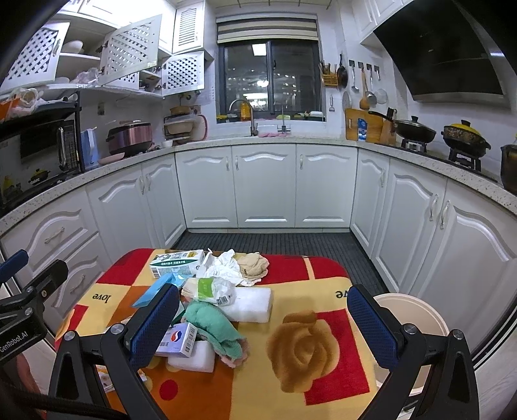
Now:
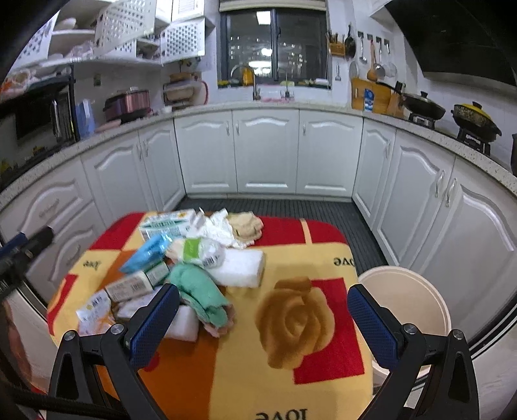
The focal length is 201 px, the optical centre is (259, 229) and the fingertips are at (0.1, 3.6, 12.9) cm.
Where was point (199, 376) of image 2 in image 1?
[217, 402]
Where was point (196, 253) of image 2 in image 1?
[209, 293]
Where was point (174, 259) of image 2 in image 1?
[188, 298]
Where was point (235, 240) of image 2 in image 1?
[243, 279]
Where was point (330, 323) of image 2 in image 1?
[335, 350]
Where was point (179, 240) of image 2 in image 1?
[192, 279]
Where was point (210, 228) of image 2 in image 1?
[219, 267]
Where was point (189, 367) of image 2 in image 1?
[208, 395]
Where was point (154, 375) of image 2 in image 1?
[174, 403]
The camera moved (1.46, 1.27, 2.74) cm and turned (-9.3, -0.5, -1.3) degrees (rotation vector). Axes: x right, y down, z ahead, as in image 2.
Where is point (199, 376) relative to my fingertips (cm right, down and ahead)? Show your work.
In image 1: (217, 402)
Lens distortion: too large to triangulate
Depth by eye: about 17.3 cm
Right of the camera: about -6.8 cm
Down from the camera: about 16.6 cm
From the fingertips = (right, down, depth) - fingertips = (-6.8, 16.6, 17.3) - (0.1, 3.6, 12.9) = (-6.9, 13.0, 4.4) cm
Between the fingers? no
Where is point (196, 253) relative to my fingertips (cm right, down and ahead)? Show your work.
In image 1: (209, 293)
Lens distortion: small
Without the rotation = (209, 293) rotated by (9.3, 0.5, 1.3) degrees = (212, 257)
Shift in x = 212 - 196 = 16 px
Pixels from centre = 212 - 259 = -47 px
Depth = (focal length * move right - pixels from centre * move ahead) / shift = (201 * 1.46 - (-47) * 2.74) / 16 = (293.46 - (-128.78)) / 16 = 422.24 / 16 = 26.4 cm
Right of the camera: about -8.7 cm
Down from the camera: about 3.4 cm
From the fingertips = (right, down, depth) - fingertips = (-8.7, 3.4, 26.4) - (0.1, 3.6, 12.9) = (-8.8, -0.2, 13.5) cm
Between the fingers? no
